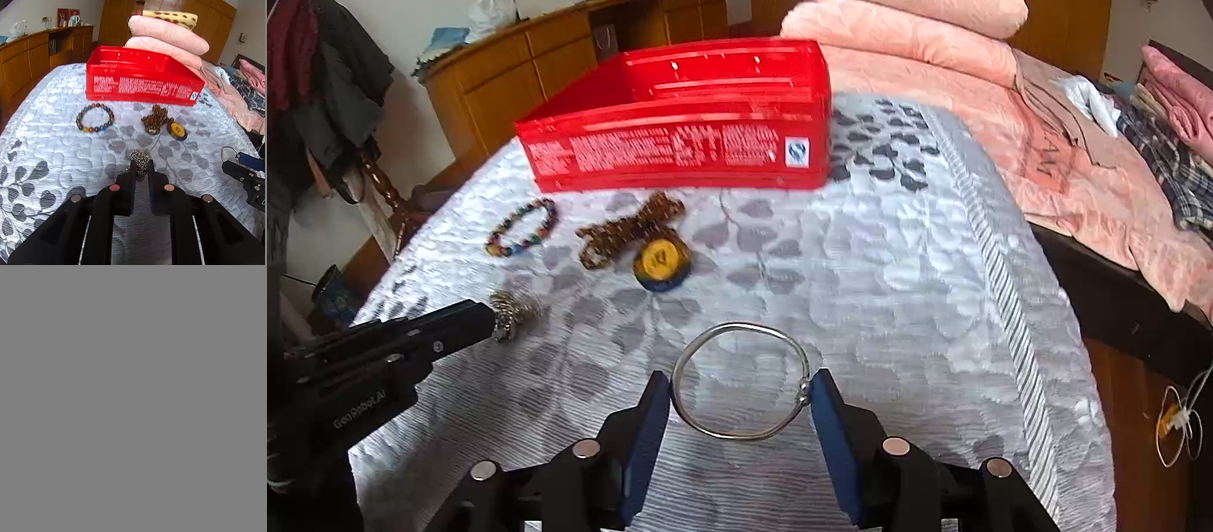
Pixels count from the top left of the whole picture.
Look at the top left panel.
Is the open red box near x=141, y=81 nearer than 0.4 m to the camera or not?
1. No
2. Yes
2

Is the grey leaf-patterned bedspread near x=49, y=132 nearer than 0.07 m to the camera or not?
1. Yes
2. No
2

Is the yellow pendant near x=177, y=129 nearer than 0.49 m to the camera or not?
1. No
2. Yes
2

Is pixel x=226, y=69 nearer than 2.5 m to the camera or not?
1. No
2. Yes
2

Is pixel x=230, y=117 nearer than 0.5 m to the camera or not?
1. No
2. Yes
2

Is pixel x=43, y=172 nearer than 0.24 m to the camera or not?
1. No
2. Yes
2

Can you tell how far pixel x=134, y=39 is from the camera?
1. 1.127 m
2. 0.795 m
3. 1.596 m
2

